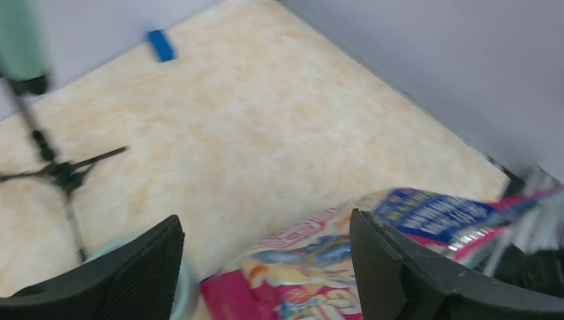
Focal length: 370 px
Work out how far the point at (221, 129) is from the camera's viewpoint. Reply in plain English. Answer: Looking through the camera, the point at (221, 129) is about 25.9 inches away.
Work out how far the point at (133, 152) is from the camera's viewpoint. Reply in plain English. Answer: Looking through the camera, the point at (133, 152) is about 23.6 inches away.
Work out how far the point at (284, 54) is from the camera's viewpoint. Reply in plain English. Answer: Looking through the camera, the point at (284, 54) is about 31.0 inches away.
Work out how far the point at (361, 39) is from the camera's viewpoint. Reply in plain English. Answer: Looking through the camera, the point at (361, 39) is about 34.4 inches away.
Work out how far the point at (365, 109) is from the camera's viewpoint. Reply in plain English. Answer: Looking through the camera, the point at (365, 109) is about 29.9 inches away.
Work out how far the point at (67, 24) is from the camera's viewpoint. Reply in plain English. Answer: Looking through the camera, the point at (67, 24) is about 22.5 inches away.
